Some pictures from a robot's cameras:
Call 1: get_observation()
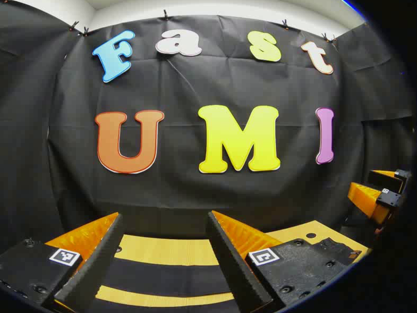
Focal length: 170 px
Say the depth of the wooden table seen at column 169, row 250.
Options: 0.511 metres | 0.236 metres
0.511 metres
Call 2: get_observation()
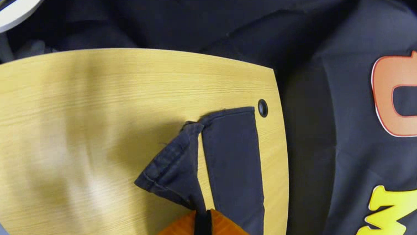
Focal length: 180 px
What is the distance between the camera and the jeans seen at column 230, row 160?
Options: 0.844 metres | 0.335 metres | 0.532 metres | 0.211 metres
0.335 metres
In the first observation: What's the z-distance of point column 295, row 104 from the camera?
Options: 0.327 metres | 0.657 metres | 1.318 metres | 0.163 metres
0.657 metres
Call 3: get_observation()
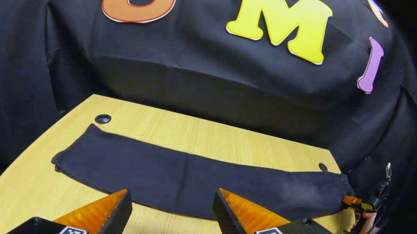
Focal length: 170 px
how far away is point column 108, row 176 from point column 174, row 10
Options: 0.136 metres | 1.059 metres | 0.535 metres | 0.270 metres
0.535 metres
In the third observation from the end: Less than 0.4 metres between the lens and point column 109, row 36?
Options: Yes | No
No
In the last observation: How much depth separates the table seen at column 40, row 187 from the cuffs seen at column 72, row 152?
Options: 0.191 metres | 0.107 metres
0.107 metres
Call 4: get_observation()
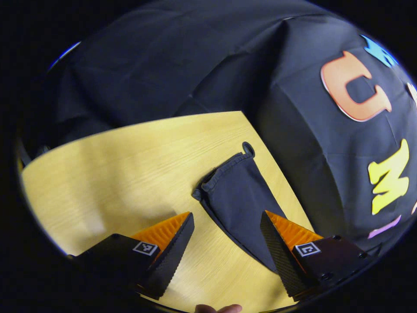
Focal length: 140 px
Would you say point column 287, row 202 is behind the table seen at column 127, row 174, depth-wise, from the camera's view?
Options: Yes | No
Yes
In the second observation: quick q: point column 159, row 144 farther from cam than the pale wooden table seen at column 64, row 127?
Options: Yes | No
Yes
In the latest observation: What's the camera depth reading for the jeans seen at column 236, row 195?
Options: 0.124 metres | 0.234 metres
0.234 metres
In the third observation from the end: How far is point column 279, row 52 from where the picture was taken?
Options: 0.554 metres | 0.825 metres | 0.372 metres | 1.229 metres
0.554 metres
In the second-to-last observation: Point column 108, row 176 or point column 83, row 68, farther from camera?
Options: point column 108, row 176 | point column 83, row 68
point column 83, row 68
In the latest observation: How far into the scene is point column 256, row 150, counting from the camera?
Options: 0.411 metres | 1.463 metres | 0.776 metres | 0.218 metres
0.411 metres
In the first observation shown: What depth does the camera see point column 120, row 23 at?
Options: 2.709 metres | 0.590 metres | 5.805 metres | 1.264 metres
0.590 metres
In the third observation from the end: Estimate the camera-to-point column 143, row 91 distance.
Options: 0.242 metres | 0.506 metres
0.242 metres
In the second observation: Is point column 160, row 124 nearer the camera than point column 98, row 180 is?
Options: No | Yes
No
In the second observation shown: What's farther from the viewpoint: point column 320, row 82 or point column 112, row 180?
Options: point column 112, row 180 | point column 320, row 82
point column 320, row 82
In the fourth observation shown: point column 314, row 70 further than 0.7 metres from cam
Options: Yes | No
No
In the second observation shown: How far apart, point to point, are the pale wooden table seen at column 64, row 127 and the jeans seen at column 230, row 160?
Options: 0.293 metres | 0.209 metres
0.293 metres
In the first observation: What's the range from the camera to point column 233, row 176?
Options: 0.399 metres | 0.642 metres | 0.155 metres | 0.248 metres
0.642 metres
